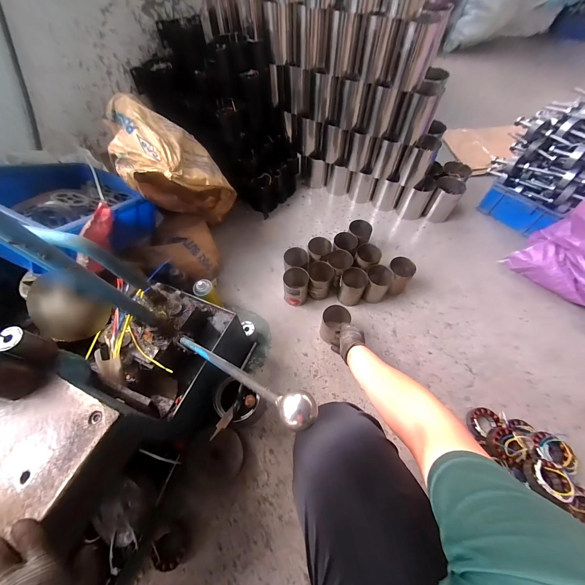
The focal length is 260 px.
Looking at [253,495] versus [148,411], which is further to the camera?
[253,495]

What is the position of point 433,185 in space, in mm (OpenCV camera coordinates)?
(624, -471, 1140)

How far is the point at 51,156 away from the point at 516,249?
5.855 ft

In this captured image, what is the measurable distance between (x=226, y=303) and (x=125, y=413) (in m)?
0.58

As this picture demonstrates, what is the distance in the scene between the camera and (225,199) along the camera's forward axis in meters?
0.93

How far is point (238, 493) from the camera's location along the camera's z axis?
0.70 meters

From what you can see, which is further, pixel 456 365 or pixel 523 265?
pixel 523 265

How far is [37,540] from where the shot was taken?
31.4 centimetres

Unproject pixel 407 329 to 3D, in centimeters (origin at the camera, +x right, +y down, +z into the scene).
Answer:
(41.6, 13.5, 93.4)

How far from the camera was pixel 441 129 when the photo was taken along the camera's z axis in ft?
3.17

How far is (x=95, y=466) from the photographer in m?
0.40

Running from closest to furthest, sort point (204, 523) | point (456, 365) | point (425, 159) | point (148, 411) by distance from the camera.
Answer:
1. point (148, 411)
2. point (204, 523)
3. point (456, 365)
4. point (425, 159)

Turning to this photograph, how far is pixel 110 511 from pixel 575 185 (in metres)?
1.76

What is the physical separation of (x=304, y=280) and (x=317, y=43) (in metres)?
0.83

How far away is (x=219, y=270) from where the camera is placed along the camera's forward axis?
1049 millimetres

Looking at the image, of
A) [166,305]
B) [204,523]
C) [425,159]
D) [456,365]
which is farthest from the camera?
[425,159]

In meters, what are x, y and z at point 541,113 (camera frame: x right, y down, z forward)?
(0.999, -0.717, 1.031)

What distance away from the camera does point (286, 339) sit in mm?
920

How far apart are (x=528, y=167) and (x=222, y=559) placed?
167.4 centimetres

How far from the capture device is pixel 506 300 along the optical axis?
3.135 ft

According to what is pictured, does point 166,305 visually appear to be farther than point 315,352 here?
No

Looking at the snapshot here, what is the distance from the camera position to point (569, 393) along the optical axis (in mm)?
804

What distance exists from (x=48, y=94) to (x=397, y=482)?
1.28 metres
